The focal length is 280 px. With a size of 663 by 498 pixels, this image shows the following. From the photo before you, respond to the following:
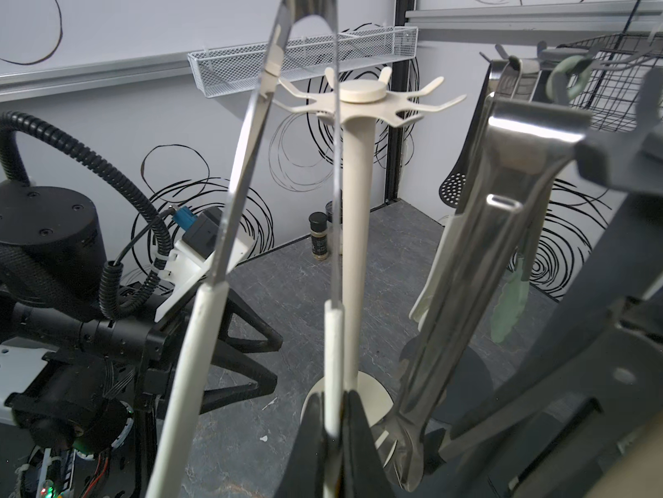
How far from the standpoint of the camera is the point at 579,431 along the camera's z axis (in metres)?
0.099

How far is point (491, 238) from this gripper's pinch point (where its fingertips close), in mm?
78

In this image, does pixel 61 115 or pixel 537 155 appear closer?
pixel 537 155

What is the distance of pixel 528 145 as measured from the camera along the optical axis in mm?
84

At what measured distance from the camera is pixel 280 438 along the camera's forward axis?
1.295 feet

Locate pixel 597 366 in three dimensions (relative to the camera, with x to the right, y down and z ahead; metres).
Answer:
(0.081, 0.033, 0.084)

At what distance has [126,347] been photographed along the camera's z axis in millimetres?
218

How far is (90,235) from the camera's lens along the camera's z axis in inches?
7.47

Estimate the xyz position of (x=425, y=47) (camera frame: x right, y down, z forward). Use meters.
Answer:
(0.223, -0.446, 0.657)

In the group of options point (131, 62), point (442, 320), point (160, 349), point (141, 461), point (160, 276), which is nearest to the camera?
point (442, 320)

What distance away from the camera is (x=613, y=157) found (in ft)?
0.243

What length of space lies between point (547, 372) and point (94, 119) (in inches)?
25.66

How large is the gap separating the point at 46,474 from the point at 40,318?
315 millimetres

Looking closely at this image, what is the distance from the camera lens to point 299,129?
0.660 m

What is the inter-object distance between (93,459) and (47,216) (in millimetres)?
369

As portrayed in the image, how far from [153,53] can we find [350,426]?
604mm

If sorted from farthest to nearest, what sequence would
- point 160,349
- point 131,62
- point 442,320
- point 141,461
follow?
point 131,62
point 141,461
point 160,349
point 442,320

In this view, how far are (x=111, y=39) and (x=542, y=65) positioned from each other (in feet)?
1.886

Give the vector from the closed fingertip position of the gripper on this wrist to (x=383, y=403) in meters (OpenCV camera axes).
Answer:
(0.078, 0.165, 0.322)

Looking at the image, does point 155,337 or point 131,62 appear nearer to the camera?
point 155,337

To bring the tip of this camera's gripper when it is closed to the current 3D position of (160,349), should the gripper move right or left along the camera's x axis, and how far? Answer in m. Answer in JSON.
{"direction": "left", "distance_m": 0.123}

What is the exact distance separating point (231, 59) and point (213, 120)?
11.9 centimetres

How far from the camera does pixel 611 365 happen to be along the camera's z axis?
0.081m

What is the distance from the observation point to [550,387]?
98mm

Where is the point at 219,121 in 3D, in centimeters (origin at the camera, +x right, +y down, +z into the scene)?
(-22.9, -24.2, 56.7)

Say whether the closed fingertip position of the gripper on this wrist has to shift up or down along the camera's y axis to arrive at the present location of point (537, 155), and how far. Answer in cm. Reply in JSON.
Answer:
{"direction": "up", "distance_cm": 7.6}

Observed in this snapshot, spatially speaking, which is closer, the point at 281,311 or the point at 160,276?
the point at 160,276
